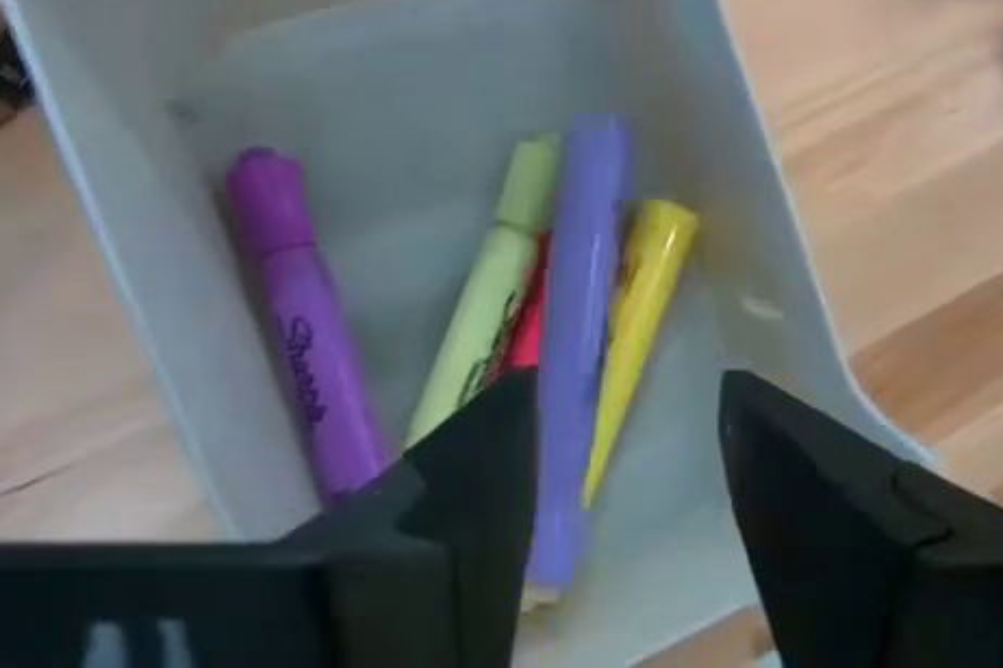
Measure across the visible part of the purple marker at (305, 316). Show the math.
True size ≈ 1.5 cm
Edges: (276, 326), (339, 307)
Size in pixels = sqrt((339 - 276)^2 + (326 - 307)^2) = 66 px
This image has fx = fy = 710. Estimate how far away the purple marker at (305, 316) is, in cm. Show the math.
Distance = focal length * true size / size in pixels = 710 * 1.5 / 66 = 16.1 cm
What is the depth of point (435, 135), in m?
0.20
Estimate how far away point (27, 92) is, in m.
0.17
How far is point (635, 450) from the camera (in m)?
0.22
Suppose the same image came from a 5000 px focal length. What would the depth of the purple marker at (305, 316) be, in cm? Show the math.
Distance = focal length * true size / size in pixels = 5000 * 1.5 / 66 = 113.6 cm
